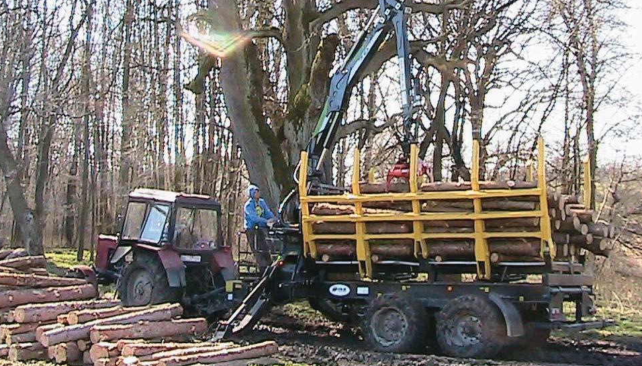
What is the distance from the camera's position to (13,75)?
29.4 metres

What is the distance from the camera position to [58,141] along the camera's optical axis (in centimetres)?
4228

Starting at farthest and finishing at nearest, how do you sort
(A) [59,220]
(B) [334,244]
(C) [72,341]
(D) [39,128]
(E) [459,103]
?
(A) [59,220] > (D) [39,128] > (E) [459,103] > (B) [334,244] > (C) [72,341]

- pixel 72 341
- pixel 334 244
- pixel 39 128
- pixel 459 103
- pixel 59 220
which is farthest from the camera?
pixel 59 220

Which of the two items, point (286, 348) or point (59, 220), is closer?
point (286, 348)

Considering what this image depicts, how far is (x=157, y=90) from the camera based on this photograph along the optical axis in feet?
97.9

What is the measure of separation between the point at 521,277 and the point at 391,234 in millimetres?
1966

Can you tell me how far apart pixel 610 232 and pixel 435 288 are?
8.85ft

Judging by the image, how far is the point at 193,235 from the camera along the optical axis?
50.1 feet

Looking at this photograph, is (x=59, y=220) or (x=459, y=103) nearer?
(x=459, y=103)

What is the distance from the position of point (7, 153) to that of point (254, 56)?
32.0 feet

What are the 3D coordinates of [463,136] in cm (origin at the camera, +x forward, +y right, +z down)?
(3010, 496, -161)

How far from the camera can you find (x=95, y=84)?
33.6 meters

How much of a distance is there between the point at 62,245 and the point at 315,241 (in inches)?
1702

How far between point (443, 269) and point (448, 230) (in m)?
0.79

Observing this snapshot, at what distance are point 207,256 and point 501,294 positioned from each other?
18.8ft

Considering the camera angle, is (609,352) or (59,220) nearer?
(609,352)

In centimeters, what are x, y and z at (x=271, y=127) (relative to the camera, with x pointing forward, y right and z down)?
(2044, -117, -132)

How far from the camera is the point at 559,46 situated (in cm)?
2618

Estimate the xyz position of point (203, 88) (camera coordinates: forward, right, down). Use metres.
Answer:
(22.18, -3.01, -2.43)

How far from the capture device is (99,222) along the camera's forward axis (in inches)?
1617

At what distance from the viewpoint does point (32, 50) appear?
29970mm

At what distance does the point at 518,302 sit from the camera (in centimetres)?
1148
